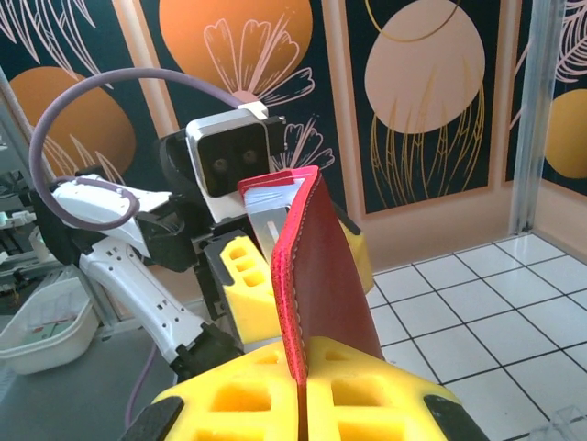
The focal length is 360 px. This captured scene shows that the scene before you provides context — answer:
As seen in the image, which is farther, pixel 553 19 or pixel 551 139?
pixel 551 139

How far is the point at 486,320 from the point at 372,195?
0.341m

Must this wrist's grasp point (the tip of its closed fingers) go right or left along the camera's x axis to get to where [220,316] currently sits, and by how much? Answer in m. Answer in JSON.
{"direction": "left", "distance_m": 0.051}

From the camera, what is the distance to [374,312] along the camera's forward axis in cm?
70.9

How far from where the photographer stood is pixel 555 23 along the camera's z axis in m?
0.696

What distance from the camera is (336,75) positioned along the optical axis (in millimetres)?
700

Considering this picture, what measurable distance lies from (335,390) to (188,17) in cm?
69.4

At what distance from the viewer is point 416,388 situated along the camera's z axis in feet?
0.212

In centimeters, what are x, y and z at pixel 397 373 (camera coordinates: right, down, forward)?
(2.0, 2.9, 7.0)

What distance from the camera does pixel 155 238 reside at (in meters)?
0.349

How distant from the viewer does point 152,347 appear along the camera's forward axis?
0.730m

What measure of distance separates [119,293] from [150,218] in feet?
0.646

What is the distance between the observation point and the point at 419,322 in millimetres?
666

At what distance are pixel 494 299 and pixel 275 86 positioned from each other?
58.0 cm

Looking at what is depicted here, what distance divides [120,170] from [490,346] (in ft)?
2.419

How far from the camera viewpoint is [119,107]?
0.658 metres

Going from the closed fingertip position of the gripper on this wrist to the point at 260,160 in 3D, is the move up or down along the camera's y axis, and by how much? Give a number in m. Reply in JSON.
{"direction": "up", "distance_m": 0.073}

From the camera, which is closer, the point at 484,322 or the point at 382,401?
the point at 382,401

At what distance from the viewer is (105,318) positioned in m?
0.803

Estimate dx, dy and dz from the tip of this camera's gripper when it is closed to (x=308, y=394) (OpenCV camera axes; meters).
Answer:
(0.001, -0.004, -0.029)

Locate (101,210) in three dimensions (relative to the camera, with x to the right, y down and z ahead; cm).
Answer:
(-21.9, -1.5, 41.2)

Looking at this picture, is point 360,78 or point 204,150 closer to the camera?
point 204,150

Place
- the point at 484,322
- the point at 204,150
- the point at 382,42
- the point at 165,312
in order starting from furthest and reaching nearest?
the point at 382,42 > the point at 484,322 > the point at 165,312 > the point at 204,150

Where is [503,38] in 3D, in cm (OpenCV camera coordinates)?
(42.1, -37.2, 71.9)

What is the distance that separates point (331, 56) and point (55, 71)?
1.606ft

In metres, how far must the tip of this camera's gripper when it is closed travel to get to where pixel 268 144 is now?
0.149

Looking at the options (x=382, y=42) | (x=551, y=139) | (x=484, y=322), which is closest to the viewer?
(x=484, y=322)
